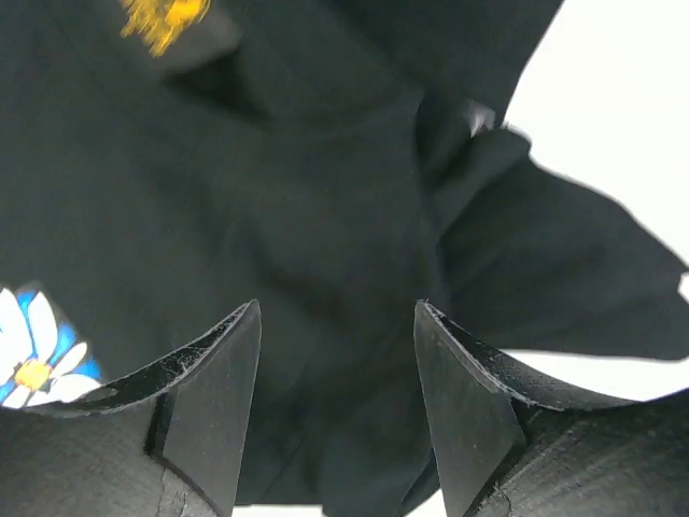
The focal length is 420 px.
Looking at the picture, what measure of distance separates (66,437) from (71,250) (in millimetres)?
178

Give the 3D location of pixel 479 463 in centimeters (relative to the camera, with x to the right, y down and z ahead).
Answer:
(2.7, 4.0, 8.2)

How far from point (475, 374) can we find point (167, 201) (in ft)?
0.516

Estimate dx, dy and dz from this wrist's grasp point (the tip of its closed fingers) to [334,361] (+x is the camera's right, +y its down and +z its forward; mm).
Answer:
(-3, 34, 75)

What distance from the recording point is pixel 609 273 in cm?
22.2

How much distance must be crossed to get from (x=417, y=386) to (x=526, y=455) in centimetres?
17.2

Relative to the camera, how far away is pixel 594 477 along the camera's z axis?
5.0 cm

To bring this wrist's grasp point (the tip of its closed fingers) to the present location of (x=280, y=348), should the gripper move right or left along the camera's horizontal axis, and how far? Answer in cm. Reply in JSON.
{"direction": "left", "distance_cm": 3.0}

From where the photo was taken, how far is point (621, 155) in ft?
0.791

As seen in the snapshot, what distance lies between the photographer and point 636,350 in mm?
255

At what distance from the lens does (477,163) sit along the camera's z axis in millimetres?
193

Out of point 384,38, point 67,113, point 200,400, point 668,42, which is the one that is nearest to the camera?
point 200,400

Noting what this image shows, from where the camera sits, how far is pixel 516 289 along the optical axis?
23.3 cm

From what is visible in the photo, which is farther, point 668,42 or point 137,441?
point 668,42

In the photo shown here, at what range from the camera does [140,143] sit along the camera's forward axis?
7.29 inches

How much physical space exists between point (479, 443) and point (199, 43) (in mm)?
177

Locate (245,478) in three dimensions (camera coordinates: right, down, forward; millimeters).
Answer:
(-53, 121, 231)

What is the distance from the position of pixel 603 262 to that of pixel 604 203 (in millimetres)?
31

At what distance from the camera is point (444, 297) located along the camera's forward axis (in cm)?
22.0

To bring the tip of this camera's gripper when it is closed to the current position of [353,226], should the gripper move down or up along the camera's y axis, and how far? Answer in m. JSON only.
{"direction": "up", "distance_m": 0.036}

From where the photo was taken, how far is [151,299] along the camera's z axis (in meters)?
0.198

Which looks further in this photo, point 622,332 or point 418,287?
point 622,332

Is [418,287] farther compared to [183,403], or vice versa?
[418,287]

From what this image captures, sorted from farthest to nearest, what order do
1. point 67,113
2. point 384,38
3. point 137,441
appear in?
point 384,38, point 67,113, point 137,441

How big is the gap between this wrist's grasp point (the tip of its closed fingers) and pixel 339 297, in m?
0.064

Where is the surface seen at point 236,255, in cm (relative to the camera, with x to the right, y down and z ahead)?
(-5.0, -0.2, 19.9)

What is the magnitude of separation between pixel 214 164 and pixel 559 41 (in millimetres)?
191
